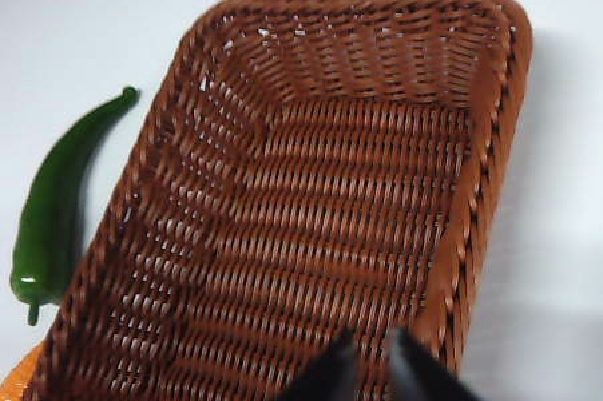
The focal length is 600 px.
How much more forward travel do the fingers need to be level with the basket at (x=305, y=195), in centimetres?
About 21.1cm.
Which way is the basket from the fingertips, left or right, and how far, in centimetres?
Left 3.8cm.
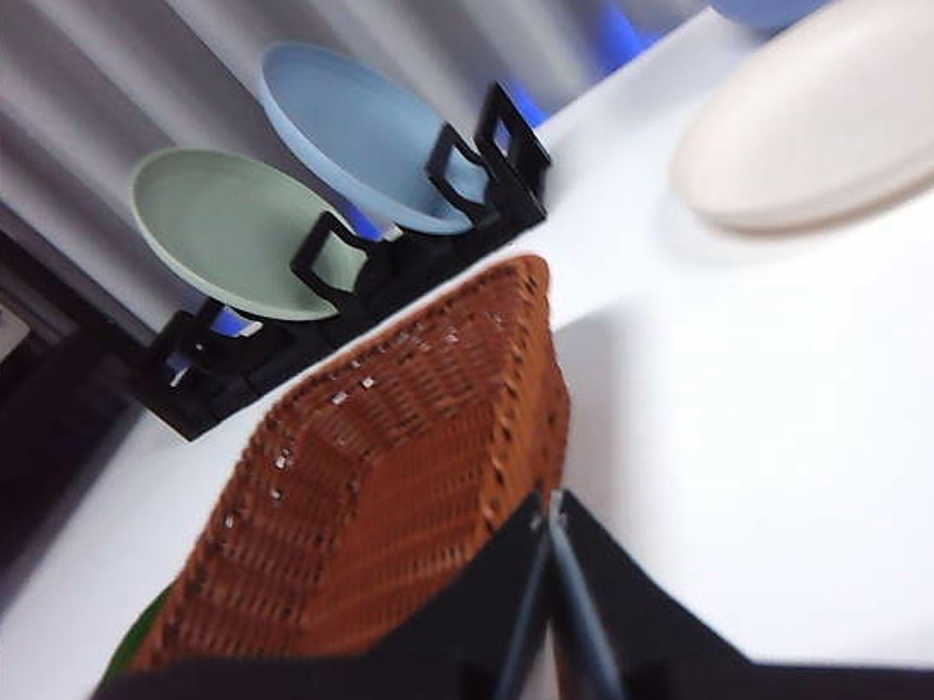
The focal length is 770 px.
How much more forward travel do the fingers need to be level with the basket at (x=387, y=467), in centimetres?
About 26.4cm.
Which way is the basket from the fingertips, left or right, and how far, in centimetres?
Left 8.9cm.
